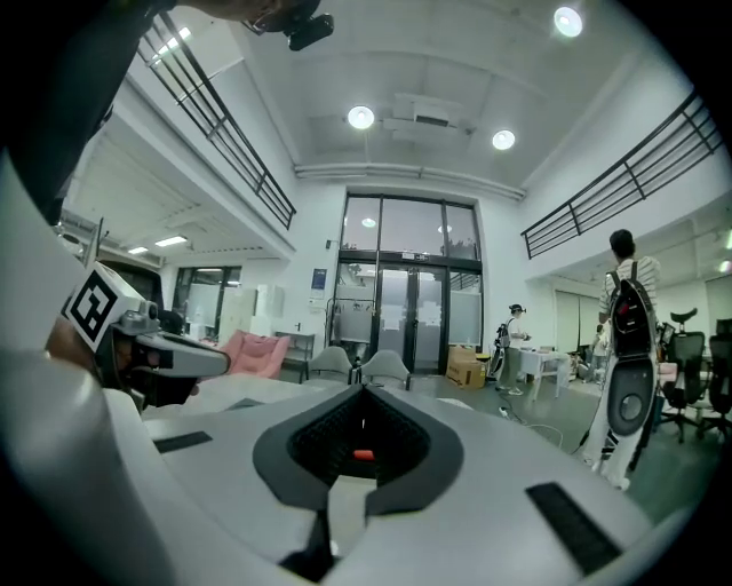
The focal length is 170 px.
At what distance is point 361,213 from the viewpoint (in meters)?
4.099

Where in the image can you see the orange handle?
(363, 453)

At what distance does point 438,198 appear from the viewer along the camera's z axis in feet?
13.229

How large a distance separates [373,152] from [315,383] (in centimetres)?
503.7

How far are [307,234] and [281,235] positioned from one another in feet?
2.596

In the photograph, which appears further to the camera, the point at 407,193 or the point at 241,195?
the point at 407,193

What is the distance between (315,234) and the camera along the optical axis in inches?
148.83

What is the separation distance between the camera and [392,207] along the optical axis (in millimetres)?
4117

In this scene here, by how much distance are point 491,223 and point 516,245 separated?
892 mm

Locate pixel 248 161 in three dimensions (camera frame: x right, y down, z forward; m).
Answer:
(-1.911, -2.231, 2.058)

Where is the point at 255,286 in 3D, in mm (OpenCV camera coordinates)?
(-2597, -275, 3669)

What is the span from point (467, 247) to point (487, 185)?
5.928 ft

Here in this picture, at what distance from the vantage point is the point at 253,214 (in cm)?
233.4

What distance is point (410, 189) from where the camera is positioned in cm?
386.2

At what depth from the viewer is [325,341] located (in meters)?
3.485

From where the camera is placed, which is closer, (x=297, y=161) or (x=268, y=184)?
(x=268, y=184)

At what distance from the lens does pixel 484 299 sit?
364.0cm

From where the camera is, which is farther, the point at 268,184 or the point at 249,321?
the point at 249,321
